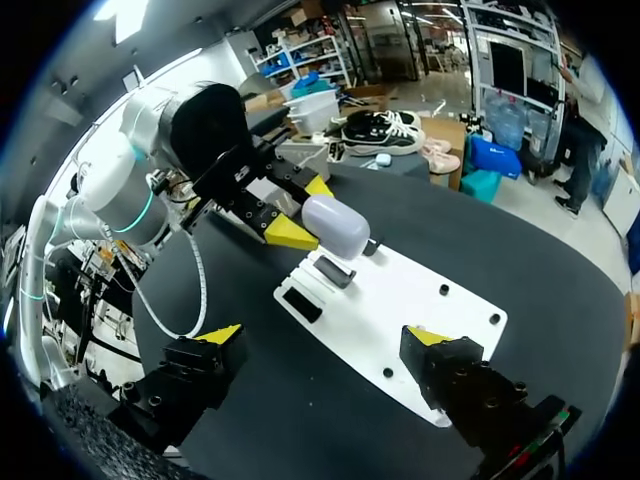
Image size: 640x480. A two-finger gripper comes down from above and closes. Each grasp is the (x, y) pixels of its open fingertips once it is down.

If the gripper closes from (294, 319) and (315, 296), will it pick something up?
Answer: Yes

